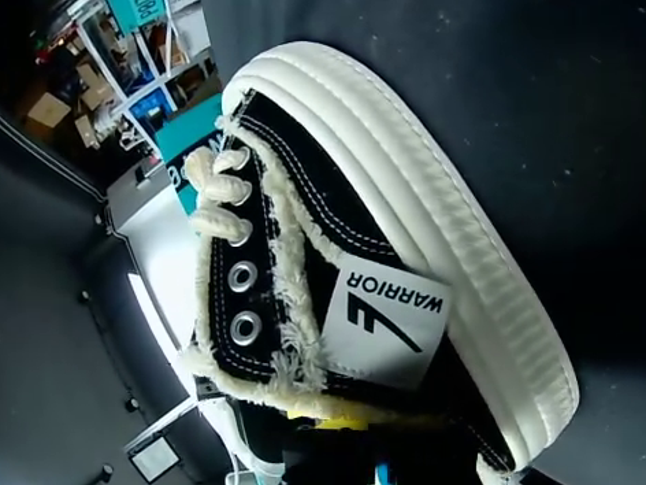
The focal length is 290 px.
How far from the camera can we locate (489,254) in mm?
81

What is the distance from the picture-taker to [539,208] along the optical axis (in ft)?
0.20

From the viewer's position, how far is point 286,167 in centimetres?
10.5

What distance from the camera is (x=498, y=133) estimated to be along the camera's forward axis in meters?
0.06

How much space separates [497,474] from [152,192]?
11.930ft

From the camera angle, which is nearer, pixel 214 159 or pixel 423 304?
pixel 423 304

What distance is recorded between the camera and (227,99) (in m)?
0.13

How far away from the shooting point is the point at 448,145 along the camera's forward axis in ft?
0.28

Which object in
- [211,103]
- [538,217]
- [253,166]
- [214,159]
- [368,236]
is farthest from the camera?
[211,103]

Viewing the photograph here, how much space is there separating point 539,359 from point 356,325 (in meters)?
0.06

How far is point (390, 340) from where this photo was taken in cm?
7.9

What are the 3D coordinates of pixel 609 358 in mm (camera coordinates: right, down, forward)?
(85, 31, 48)

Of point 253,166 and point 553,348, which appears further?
point 253,166

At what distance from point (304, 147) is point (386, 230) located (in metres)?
0.04

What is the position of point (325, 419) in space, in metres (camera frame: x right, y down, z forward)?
(-0.001, 0.054, 0.077)

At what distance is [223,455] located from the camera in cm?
231.3

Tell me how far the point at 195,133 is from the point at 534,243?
17.90 inches
